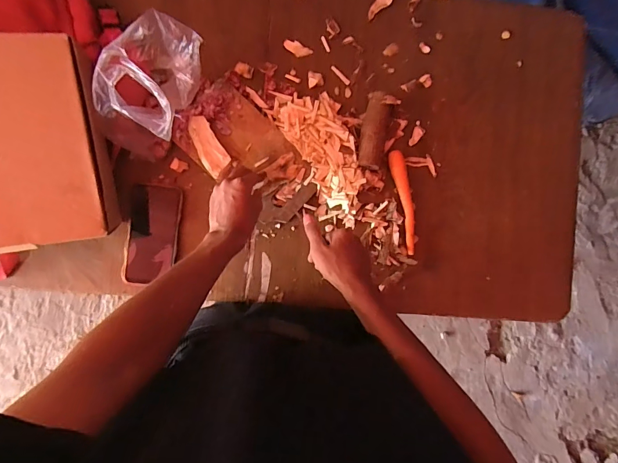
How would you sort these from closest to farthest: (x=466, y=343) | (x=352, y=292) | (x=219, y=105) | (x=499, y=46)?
(x=352, y=292)
(x=219, y=105)
(x=499, y=46)
(x=466, y=343)

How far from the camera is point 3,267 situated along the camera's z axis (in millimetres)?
596

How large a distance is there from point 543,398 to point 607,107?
4.054ft

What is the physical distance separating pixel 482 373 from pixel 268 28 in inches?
57.13

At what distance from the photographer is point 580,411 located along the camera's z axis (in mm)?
1519

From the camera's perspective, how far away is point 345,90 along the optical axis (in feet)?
2.207

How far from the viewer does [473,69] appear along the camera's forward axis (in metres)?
0.689

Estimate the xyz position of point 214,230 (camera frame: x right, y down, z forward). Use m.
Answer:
(-0.133, -0.001, 0.532)

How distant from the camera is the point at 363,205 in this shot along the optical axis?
661mm

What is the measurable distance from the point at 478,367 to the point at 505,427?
282 mm

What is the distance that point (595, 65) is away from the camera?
136.1 cm

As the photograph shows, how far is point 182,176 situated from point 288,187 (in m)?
0.179

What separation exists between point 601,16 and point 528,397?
1.422m

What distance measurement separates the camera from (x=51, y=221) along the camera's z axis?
508mm

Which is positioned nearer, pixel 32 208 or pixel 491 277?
pixel 32 208

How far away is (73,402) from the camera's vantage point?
0.243 metres

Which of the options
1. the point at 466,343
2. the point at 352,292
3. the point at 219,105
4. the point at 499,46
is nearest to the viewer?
the point at 352,292

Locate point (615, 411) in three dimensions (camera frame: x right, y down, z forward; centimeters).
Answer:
(131.0, 77.0, 154.9)

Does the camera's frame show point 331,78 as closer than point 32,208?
No

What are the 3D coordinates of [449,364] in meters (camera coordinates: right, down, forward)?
(0.556, 0.522, 1.452)

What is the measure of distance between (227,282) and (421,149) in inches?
16.54

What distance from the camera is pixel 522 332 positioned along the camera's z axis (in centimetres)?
150.9

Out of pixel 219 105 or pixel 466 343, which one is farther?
pixel 466 343
